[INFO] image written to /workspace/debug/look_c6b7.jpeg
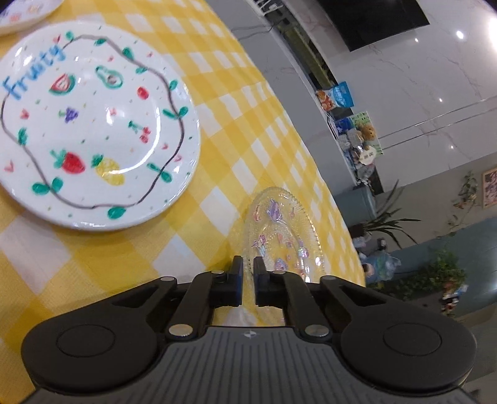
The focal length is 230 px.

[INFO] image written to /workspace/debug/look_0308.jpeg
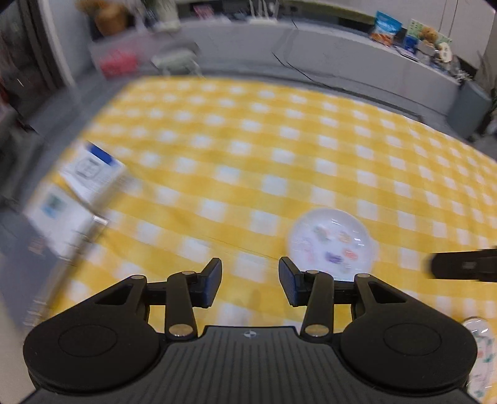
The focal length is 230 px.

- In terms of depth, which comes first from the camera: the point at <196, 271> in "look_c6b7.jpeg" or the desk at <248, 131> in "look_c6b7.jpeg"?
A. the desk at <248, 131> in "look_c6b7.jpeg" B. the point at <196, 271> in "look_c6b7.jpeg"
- B.
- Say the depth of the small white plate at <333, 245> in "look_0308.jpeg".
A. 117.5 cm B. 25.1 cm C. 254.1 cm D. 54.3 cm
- B.
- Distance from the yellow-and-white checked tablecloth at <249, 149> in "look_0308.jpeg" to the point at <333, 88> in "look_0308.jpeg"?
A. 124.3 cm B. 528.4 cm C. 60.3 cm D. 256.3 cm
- A.
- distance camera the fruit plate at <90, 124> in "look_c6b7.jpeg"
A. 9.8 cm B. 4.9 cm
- A.
